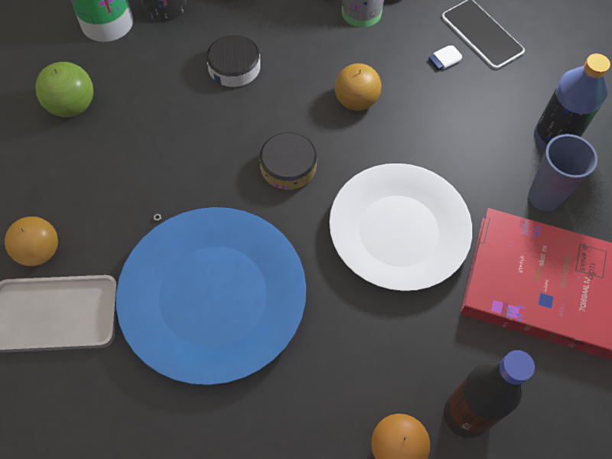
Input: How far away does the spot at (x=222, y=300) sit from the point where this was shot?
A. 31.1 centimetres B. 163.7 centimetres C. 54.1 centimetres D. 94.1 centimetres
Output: D
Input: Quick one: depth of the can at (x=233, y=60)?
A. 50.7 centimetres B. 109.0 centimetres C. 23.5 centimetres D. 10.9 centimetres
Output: B
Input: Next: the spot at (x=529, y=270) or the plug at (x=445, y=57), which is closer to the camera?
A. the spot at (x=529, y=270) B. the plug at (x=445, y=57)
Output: A
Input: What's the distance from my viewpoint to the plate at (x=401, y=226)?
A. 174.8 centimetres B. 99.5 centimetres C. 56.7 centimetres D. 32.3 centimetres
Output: B
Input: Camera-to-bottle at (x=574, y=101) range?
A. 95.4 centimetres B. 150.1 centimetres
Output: A
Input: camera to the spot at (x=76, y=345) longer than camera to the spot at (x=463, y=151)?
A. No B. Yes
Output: A
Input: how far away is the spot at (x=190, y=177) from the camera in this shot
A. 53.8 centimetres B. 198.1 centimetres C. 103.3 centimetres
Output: C
